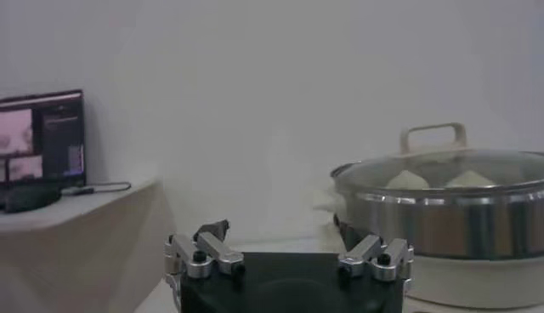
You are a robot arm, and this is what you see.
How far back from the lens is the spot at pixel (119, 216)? I'd estimate 79.2 centimeters.
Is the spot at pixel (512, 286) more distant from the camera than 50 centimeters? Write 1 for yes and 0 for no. 0
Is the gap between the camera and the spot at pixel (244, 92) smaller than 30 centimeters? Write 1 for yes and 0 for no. 0
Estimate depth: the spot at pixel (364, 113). 70.6 centimeters or so.
